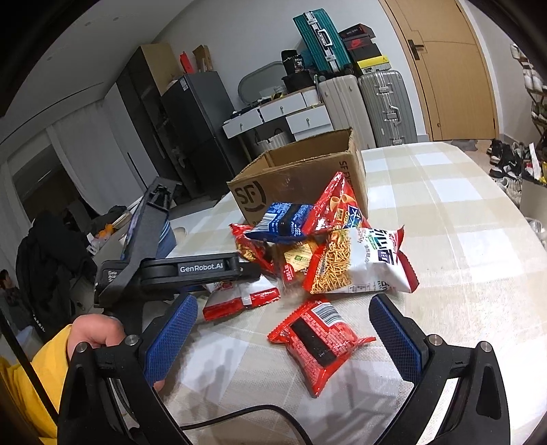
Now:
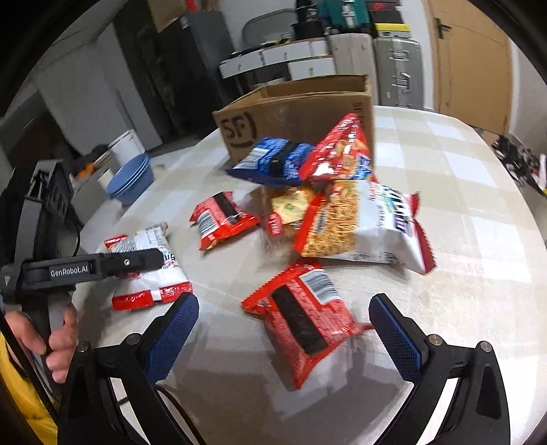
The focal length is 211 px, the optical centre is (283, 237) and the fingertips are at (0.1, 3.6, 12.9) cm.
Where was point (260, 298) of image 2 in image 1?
[282, 330]
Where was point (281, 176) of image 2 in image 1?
[289, 235]
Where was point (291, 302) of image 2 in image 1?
[305, 328]
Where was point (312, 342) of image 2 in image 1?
[323, 355]
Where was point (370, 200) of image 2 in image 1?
[359, 243]
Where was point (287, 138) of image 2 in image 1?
[290, 202]
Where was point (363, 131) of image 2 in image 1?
[350, 185]
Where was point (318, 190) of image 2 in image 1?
[320, 241]
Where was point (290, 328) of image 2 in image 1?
[306, 346]
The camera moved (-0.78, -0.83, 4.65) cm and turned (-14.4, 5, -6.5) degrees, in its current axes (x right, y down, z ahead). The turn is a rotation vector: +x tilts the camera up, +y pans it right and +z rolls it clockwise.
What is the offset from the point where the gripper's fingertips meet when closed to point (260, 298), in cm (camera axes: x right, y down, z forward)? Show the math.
Match in image 1: (282, 330)
Lens distortion: too large to triangulate
Estimated depth ≈ 14.4 cm
Right of the camera = (x − centre x) × depth / focal length = (260 − 283) × 14.4 / 211 = -1.6 cm
Down from the camera = (y − centre y) × depth / focal length = (298 − 237) × 14.4 / 211 = 4.2 cm
From the fingertips = (right, down, depth) − fingertips = (-1.6, 4.2, 14.4) − (0.1, 3.6, 12.9) = (-1.7, 0.6, 1.5) cm
Between the fingers? maybe
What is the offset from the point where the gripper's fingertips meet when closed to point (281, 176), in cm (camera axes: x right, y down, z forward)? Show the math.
Match in image 1: (289, 235)
Lens distortion: small
Without the rotation = (289, 235) rotated by (14.4, -5, 6.5) degrees = (274, 180)
Disparity in x = 274 − 281 = -7 px, too small to triangulate
Estimated depth ≈ 16.3 cm
Right of the camera = (x − centre x) × depth / focal length = (281 − 283) × 16.3 / 211 = -0.2 cm
Down from the camera = (y − centre y) × depth / focal length = (176 − 237) × 16.3 / 211 = -4.7 cm
From the fingertips = (right, down, depth) − fingertips = (-0.2, -4.7, 16.3) − (0.1, 3.6, 12.9) = (-0.3, -8.3, 3.4) cm
Between the fingers? no
